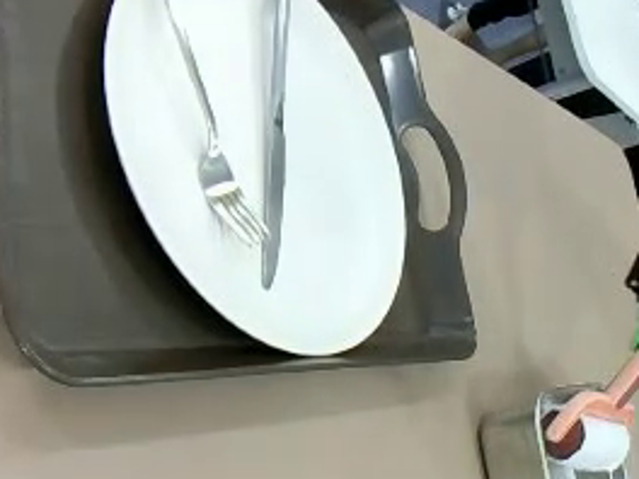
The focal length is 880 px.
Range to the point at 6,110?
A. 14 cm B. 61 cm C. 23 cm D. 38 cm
D
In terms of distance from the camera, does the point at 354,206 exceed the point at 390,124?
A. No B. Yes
A
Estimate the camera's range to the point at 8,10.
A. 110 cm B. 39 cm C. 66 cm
B
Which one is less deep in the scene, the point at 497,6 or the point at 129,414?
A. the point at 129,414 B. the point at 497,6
A
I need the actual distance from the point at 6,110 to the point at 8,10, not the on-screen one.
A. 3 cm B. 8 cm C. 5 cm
C
